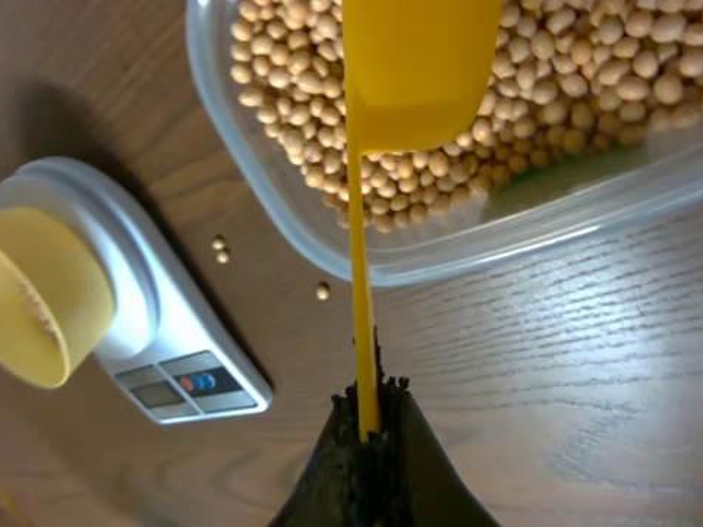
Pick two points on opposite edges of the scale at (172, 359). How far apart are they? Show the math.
True size: about 21.7 cm
Edges: (34, 162), (214, 418)
Size in pixels = sqrt((214 - 34)^2 + (418 - 162)^2) = 313 px
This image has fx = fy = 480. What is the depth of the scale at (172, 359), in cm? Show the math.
Depth = focal length * true size / size in pixels = 480 * 21.7 / 313 = 33.3 cm
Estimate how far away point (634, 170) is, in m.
0.117
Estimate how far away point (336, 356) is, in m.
0.295
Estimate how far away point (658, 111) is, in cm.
12.2
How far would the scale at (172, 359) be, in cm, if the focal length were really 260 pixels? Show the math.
Depth = focal length * true size / size in pixels = 260 * 21.7 / 313 = 18.0 cm
